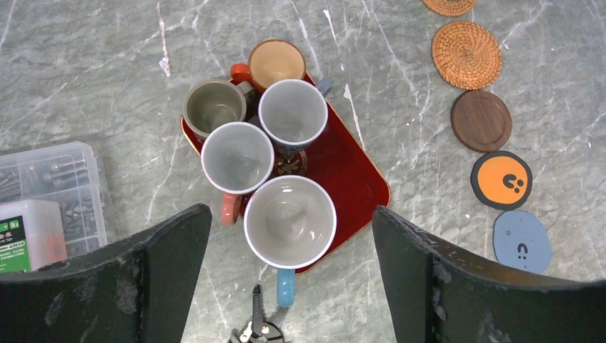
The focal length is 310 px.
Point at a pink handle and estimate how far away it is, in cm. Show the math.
Location: (232, 199)
Edges: (228, 224), (233, 195)
Apparent size = sqrt((233 - 228)^2 + (224 - 195)^2) = 29 px
Actual size ≈ 3.0 cm
Distance from the camera = focal length * actual size / apparent size = 310 * 3.0 / 29 = 32.1 cm
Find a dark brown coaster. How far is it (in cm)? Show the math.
Location: (480, 118)
Edges: (458, 98), (503, 143)
Apparent size = sqrt((503 - 458)^2 + (143 - 98)^2) = 64 px
Actual size ≈ 8.8 cm
Distance from the camera = focal length * actual size / apparent size = 310 * 8.8 / 64 = 42.6 cm
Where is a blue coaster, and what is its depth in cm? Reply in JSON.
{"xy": [520, 239], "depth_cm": 40.8}
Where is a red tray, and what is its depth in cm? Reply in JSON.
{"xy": [341, 168], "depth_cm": 39.4}
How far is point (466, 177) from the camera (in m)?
0.416
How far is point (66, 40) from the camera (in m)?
0.379
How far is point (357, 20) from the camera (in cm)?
43.4
